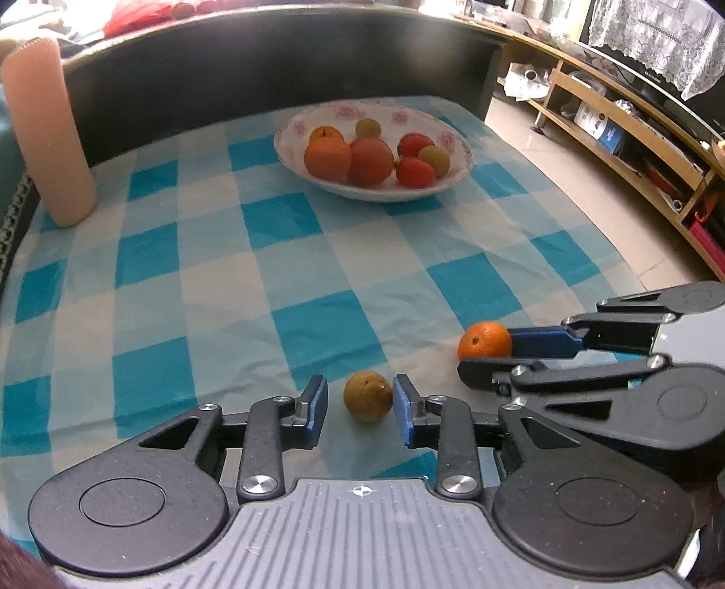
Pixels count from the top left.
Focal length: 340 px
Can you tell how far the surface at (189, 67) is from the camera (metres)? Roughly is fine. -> about 0.26 m
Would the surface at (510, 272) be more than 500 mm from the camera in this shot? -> no
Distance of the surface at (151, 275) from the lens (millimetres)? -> about 213 mm
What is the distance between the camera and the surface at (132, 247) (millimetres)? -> about 226 mm
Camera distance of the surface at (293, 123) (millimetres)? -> about 296 mm
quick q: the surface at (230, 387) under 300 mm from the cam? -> yes
